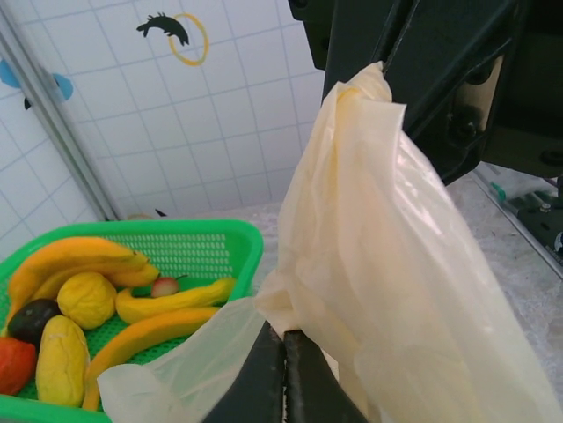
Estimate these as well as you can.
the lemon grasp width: 7 cm
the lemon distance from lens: 44 cm
